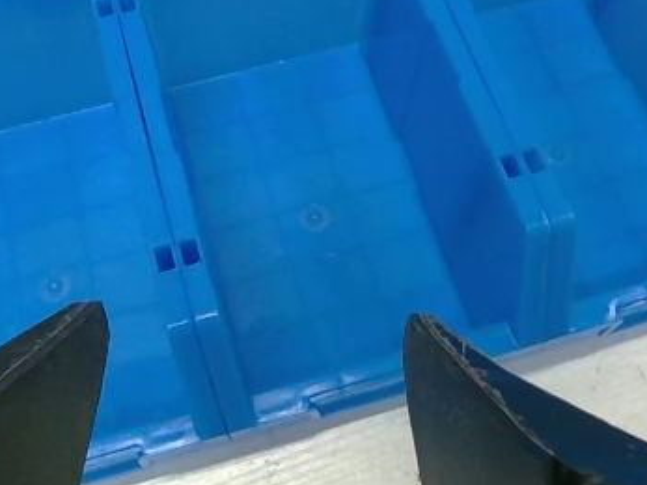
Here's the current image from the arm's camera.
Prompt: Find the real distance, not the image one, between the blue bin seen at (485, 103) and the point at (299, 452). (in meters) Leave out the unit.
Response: 0.19

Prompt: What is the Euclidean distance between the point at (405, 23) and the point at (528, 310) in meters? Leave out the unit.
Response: 0.16

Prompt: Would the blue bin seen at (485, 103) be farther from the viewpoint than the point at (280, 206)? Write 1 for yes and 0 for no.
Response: 0

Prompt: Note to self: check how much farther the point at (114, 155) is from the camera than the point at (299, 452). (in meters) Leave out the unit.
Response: 0.06

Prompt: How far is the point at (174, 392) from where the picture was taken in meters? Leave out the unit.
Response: 0.38

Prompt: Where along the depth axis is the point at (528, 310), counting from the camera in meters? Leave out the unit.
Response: 0.33

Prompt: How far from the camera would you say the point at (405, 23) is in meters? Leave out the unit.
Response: 0.38

